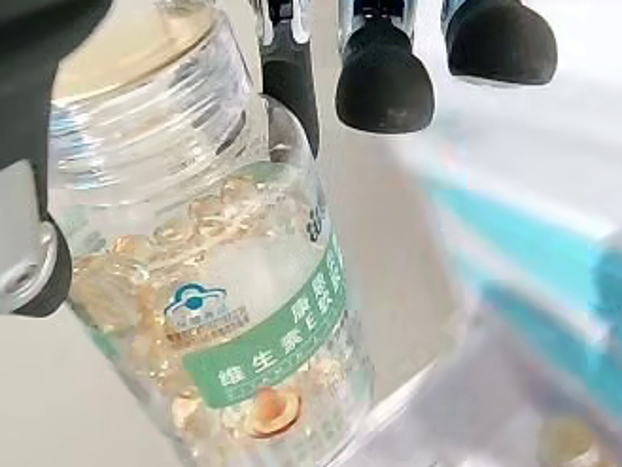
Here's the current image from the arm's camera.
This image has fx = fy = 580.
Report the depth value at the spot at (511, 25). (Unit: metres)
0.10 m.
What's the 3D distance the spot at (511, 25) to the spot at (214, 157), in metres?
0.06 m.
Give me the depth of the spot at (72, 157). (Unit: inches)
4 in.
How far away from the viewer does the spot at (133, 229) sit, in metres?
0.11 m.
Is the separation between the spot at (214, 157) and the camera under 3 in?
No.
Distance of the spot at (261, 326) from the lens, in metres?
0.11 m.
